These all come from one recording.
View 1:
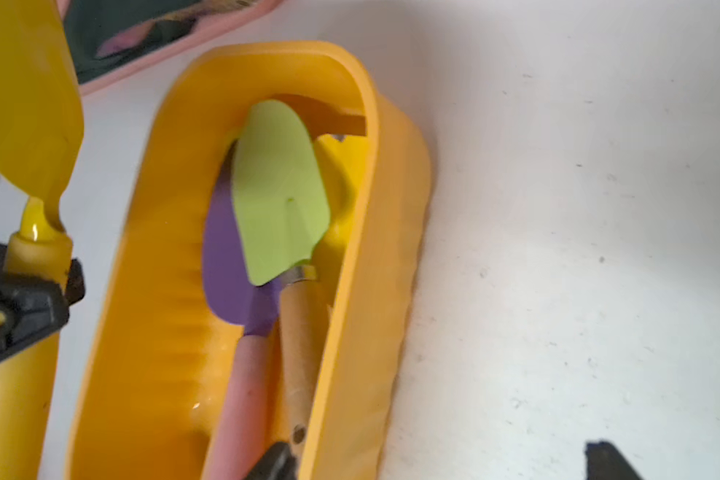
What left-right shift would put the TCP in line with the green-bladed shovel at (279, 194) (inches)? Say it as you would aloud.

left by three inches

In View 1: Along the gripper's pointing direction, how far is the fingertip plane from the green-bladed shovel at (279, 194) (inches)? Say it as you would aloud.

six inches

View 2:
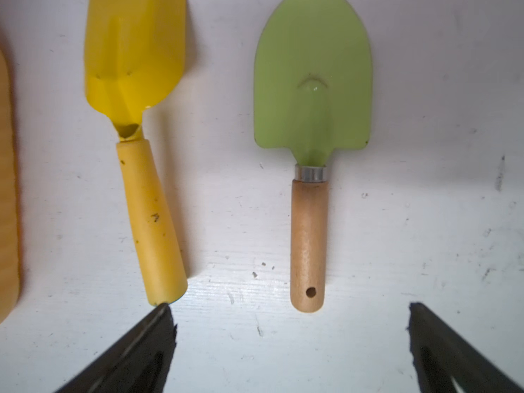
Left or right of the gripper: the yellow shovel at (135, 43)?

left

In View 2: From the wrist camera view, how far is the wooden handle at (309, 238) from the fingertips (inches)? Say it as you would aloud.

two inches

